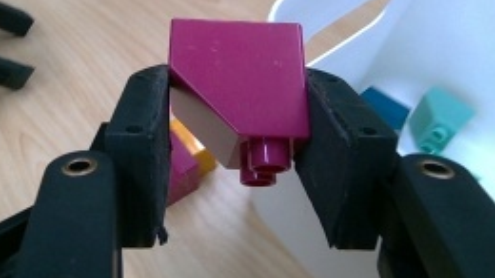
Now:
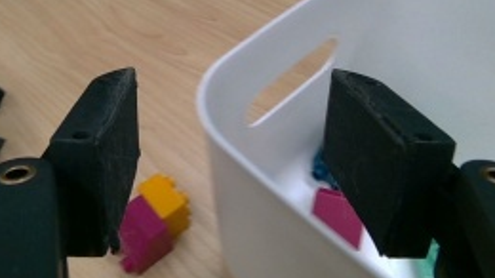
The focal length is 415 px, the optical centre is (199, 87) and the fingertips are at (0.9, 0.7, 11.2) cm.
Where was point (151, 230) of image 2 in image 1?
[182, 165]
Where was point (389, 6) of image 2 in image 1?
out of view
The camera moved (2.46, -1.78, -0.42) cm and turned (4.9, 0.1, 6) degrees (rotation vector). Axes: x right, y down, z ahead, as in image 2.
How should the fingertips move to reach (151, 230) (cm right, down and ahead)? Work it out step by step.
Same point in image 1: (182, 165)
Lens distortion: small
Corrected for the turn = (182, 165) rotated by (-4.9, -0.1, -6) degrees = (191, 204)
Disparity in x = 191 - 151 = 40 px
Pixels from centre = 191 - 199 = -8 px
Depth = (focal length * move right - pixels from centre * move ahead) / disparity = (415 * 2.46 - (-8) * (-0.42)) / 40 = (1020.9 - 3.36) / 40 = 1017.54 / 40 = 25.4 cm
Right of the camera = (x - centre x) * depth / focal length = (151 - 199) * 25.4 / 415 = -2.9 cm
Down from the camera = (y - centre y) * depth / focal length = (230 - 87) * 25.4 / 415 = 8.8 cm
From the fingertips = (right, down, depth) - fingertips = (-2.9, 8.8, 25.4) - (0.9, 0.7, 11.2) = (-3.8, 8.1, 14.2) cm
Would the fingertips close on that exact spot? no
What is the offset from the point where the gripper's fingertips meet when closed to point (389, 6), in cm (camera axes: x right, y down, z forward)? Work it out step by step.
Same point in image 1: out of view, so can't triangulate
Estimated depth ≈ 25.8 cm
Right of the camera = (x - centre x) * depth / focal length = (389 - 199) * 25.8 / 415 = 11.8 cm
Down from the camera = (y - centre y) * depth / focal length = (6 - 87) * 25.8 / 415 = -5.0 cm
From the fingertips = (right, down, depth) - fingertips = (11.8, -5.0, 25.8) - (0.9, 0.7, 11.2) = (10.9, -5.7, 14.6) cm
Would the fingertips close on that exact spot? no
